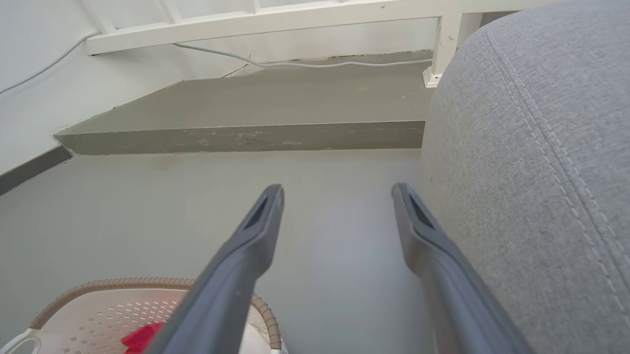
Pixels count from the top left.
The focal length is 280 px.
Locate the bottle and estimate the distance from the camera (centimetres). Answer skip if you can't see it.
skip
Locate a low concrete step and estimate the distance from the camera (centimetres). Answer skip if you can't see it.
(249, 137), 63.6cm
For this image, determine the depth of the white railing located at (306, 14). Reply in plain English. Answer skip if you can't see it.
The white railing located at (306, 14) lies at roughly 53.6cm from the camera.
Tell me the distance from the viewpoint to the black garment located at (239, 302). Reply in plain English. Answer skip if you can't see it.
skip
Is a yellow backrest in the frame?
No.
